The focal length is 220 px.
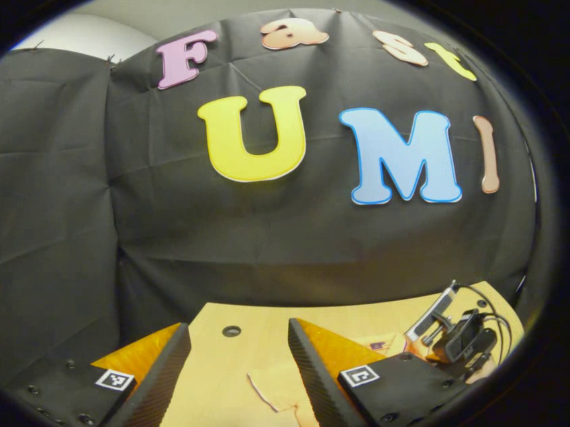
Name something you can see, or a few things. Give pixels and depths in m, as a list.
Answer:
- black cloth wall (76, 204): 0.499 m
- wooden table (224, 385): 0.316 m

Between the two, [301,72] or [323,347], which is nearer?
[323,347]

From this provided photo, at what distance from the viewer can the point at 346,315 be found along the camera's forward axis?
0.607 m

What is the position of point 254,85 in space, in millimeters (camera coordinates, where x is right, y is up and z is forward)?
(-75, 512, 625)

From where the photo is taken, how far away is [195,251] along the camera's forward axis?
0.674 m

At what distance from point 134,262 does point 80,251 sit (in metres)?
0.240

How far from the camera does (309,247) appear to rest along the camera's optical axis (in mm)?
655

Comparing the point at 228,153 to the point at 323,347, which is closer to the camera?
the point at 323,347

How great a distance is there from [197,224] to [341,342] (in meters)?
0.651

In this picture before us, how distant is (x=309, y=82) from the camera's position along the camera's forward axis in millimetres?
615

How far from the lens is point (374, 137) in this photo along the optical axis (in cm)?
59.4

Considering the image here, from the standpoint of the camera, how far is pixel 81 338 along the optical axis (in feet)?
1.216

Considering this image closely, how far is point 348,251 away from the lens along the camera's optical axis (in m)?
0.651

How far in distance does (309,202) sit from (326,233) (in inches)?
4.62

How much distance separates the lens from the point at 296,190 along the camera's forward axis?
64.4 cm

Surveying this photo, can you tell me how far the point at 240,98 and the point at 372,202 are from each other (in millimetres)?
565

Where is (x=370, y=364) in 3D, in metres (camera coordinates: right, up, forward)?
(0.045, -0.074, 0.069)
